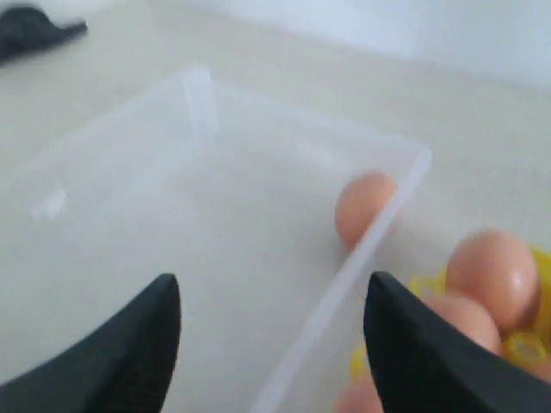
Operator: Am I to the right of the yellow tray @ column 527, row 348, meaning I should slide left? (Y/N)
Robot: N
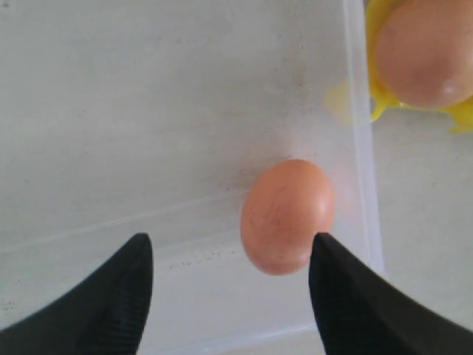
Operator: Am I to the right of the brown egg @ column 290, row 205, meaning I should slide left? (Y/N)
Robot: N
